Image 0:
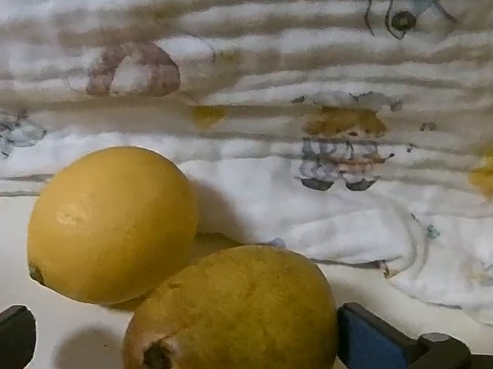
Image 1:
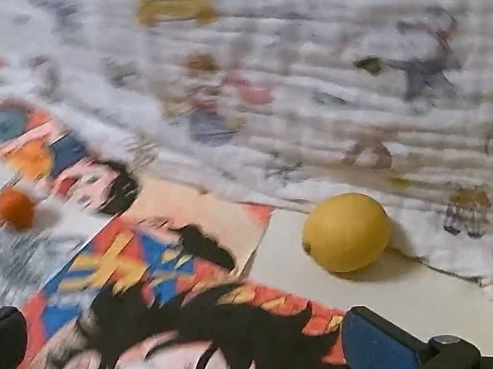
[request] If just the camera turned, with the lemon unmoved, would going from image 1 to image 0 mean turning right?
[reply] Yes
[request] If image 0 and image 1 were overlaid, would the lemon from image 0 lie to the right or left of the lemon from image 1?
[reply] Left
